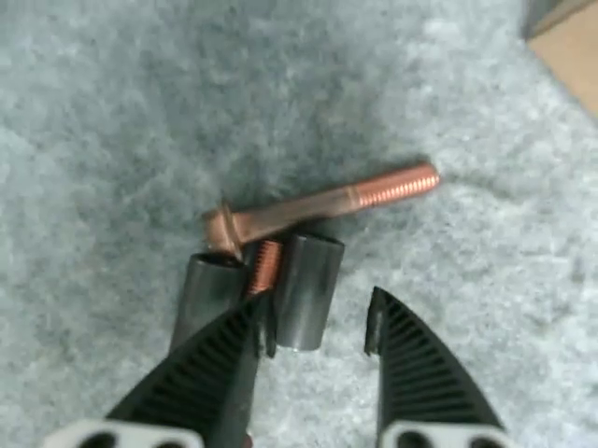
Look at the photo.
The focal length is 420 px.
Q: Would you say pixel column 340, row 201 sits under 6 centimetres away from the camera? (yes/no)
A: no
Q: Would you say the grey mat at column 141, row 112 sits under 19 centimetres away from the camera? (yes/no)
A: yes
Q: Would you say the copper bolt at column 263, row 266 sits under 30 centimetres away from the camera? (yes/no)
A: yes
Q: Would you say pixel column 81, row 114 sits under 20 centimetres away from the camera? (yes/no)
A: yes
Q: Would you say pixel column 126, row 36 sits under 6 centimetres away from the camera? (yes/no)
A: no
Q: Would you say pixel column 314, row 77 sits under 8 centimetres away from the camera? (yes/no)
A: no
